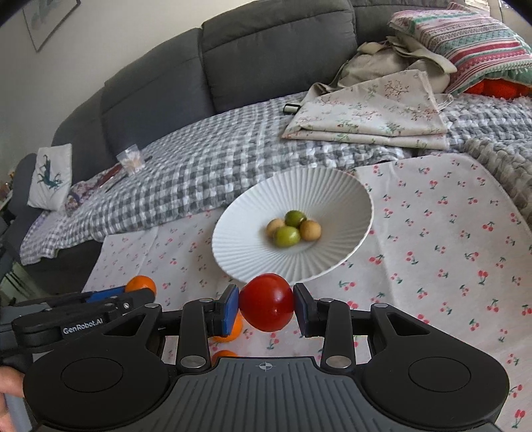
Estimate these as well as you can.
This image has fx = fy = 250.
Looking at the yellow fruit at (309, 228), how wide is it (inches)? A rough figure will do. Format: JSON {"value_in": 1}
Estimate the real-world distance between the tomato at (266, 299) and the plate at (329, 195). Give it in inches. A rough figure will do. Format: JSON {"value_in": 10}
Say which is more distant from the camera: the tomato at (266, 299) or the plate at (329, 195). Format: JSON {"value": "plate"}
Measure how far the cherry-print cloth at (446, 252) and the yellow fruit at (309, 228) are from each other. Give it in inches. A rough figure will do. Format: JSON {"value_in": 7}
